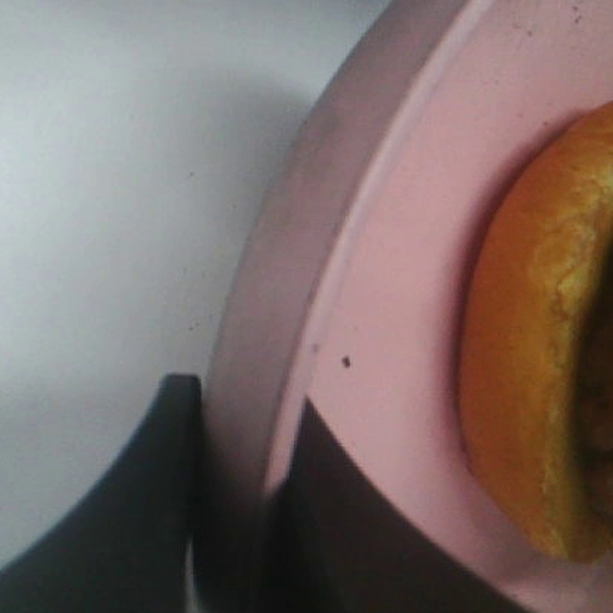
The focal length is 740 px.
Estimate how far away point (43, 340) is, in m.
0.19
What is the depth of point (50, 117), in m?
0.19
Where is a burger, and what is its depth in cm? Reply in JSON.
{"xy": [551, 330], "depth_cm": 13.5}
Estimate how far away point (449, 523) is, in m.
0.15
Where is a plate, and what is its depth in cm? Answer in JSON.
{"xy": [403, 210], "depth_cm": 13.3}
